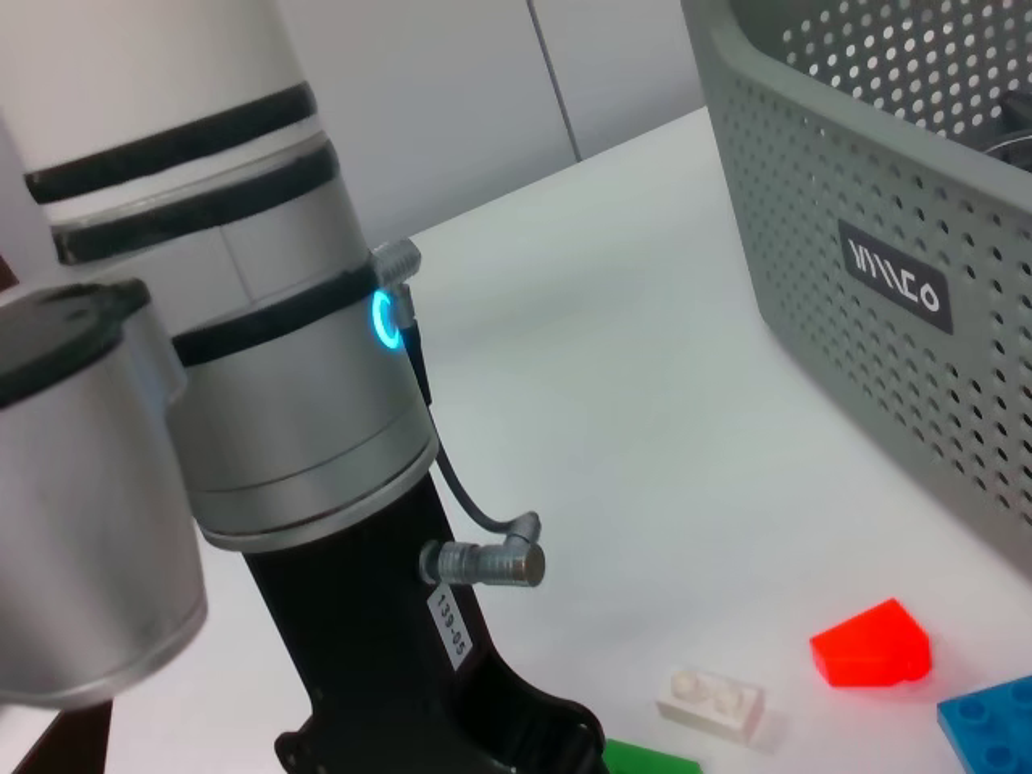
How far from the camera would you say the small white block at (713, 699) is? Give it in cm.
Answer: It's 32.0 cm away.
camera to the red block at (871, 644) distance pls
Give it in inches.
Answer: Roughly 12.1 in.
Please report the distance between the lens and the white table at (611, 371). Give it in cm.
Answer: The depth is 48.4 cm.
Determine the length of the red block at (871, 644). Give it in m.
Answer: I'd put the red block at (871, 644) at 0.034 m.
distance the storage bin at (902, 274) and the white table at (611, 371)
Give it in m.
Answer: Just about 0.203 m.
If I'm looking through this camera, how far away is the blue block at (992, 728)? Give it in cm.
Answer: About 28.0 cm.
